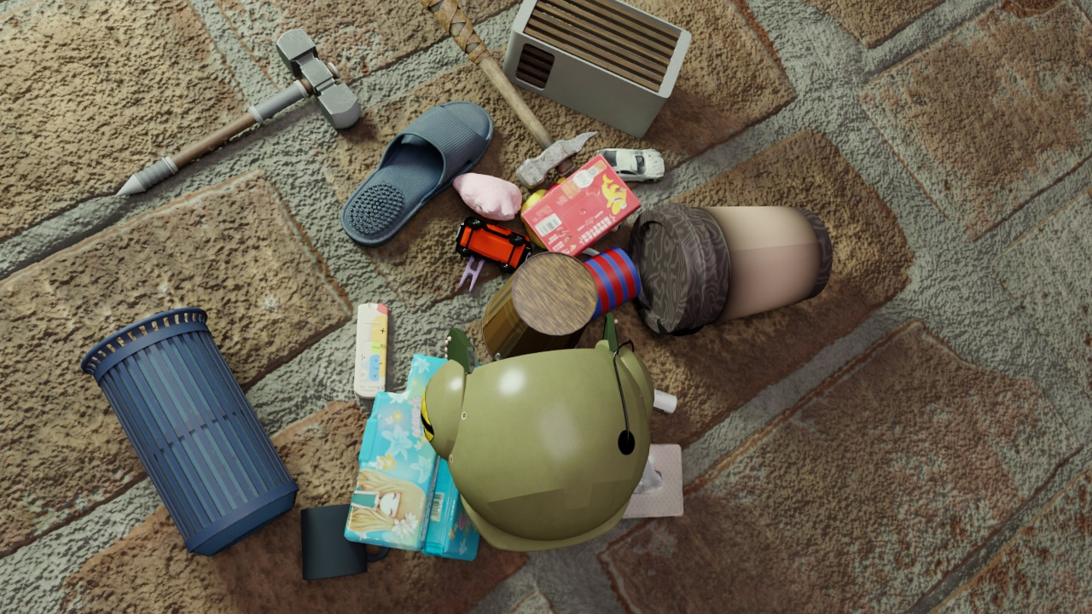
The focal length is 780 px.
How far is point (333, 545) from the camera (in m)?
0.872
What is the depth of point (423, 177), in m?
0.993
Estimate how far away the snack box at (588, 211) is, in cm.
102.9
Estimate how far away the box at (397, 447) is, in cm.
91.8
